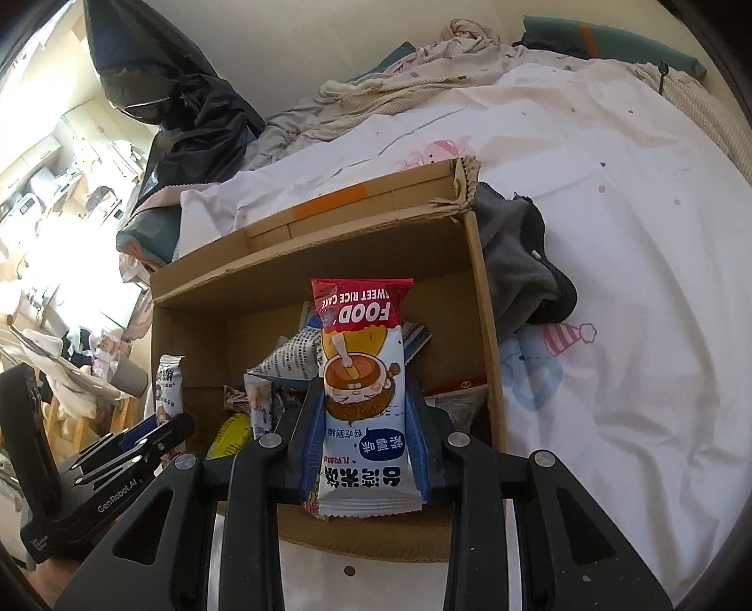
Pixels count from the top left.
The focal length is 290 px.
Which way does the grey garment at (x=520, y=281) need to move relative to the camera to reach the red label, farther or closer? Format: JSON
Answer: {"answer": "closer"}
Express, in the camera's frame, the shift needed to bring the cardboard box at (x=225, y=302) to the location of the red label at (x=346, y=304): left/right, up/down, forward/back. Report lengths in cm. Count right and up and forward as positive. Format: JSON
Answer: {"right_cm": 12.1, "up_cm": -0.6, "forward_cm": -13.8}
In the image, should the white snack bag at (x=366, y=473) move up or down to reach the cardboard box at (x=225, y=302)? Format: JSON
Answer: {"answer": "up"}
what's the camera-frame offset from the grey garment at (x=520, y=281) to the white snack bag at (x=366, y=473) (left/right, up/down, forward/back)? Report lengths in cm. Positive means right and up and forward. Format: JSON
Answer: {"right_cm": -12.0, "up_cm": -8.4, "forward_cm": -10.4}
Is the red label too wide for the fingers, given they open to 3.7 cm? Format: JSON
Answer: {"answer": false}
